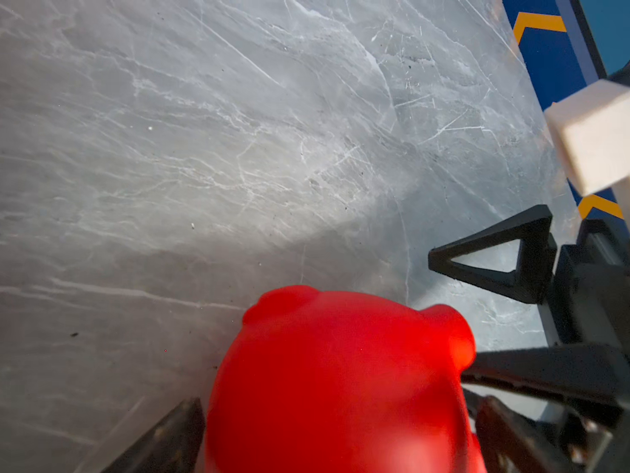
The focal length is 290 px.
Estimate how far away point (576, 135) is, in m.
0.098
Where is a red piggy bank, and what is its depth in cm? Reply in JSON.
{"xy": [338, 426], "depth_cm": 8.1}
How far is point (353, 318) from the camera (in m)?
0.105
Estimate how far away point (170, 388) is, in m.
0.136
